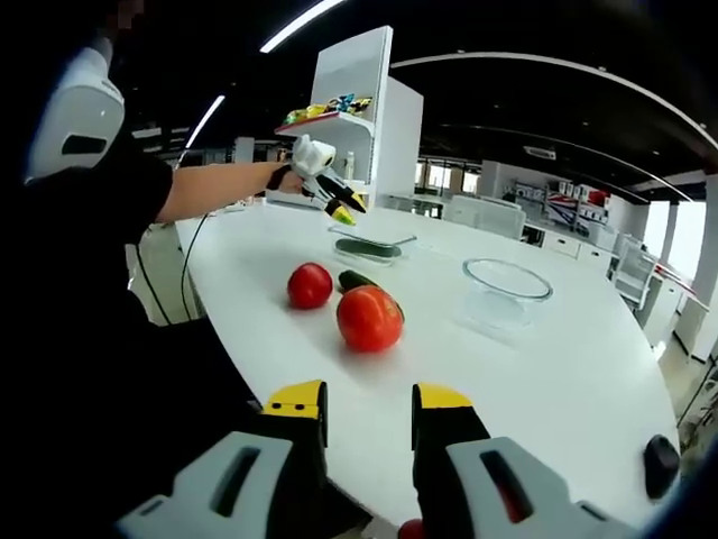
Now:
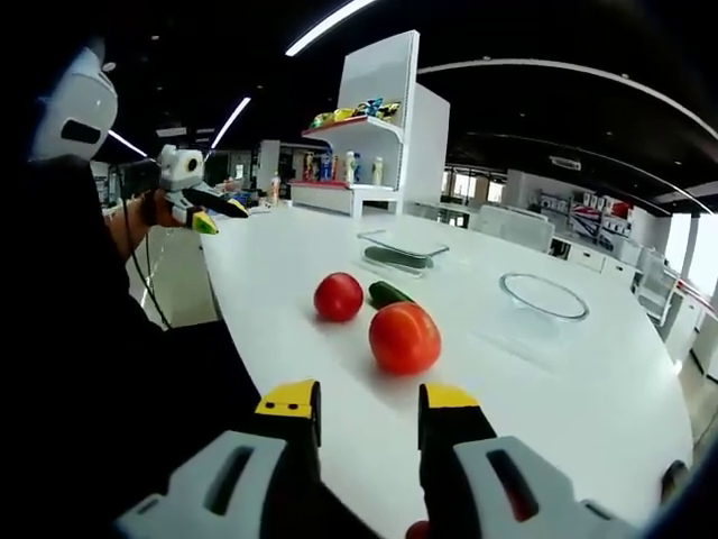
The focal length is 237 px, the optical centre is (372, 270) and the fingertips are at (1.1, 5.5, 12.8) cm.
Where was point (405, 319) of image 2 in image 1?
[367, 300]
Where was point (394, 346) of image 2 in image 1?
[358, 326]
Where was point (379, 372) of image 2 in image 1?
[347, 351]
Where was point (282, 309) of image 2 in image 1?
[258, 299]
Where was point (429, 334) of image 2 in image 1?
[389, 313]
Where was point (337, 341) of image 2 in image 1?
[309, 326]
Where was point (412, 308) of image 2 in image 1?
[374, 290]
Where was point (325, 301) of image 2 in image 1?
[298, 290]
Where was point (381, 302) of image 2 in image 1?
[348, 288]
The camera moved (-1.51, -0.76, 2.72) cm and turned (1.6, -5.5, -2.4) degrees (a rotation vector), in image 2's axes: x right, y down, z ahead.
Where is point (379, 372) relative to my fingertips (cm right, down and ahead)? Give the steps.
Match in image 1: (347, 351)
Lens distortion: too large to triangulate
Depth by eye ~ 24.3 cm
Right of the camera ~ 0.8 cm
Down from the camera ~ 11.2 cm
Offset = (right, down, depth) - fingertips = (0.8, 11.2, 24.3) - (1.1, 5.5, 12.8) = (-0.3, 5.7, 11.5) cm
Between the fingers? no
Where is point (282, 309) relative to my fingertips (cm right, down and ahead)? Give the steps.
Match in image 1: (258, 299)
Lens distortion: small
Without the rotation = (258, 299) rotated by (-1.6, 5.5, 2.4) degrees = (283, 300)
Parallax in y = 300 - 309 = -9 px, too small to triangulate
Depth by eye ~ 34.0 cm
Right of the camera ~ -13.9 cm
Down from the camera ~ 6.0 cm
Offset = (right, down, depth) - fingertips = (-13.9, 6.0, 34.0) - (1.1, 5.5, 12.8) = (-15.0, 0.5, 21.2) cm
Between the fingers? no
